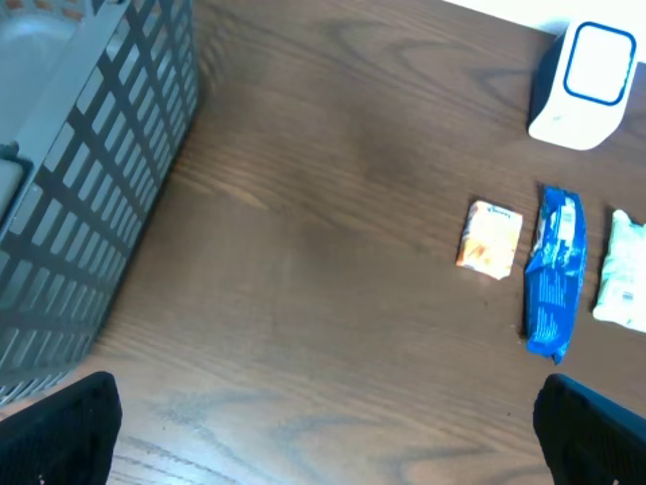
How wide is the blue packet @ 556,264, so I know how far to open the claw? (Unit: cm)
Around 5.9 cm, I'd say.
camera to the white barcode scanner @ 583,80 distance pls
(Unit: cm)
I'd say 48.3 cm.
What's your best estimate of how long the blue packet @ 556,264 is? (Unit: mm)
Somewhere around 184 mm.
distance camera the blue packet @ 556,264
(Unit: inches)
About 18.5 in.
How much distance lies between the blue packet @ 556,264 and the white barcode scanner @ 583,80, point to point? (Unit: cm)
They're about 20.9 cm apart.
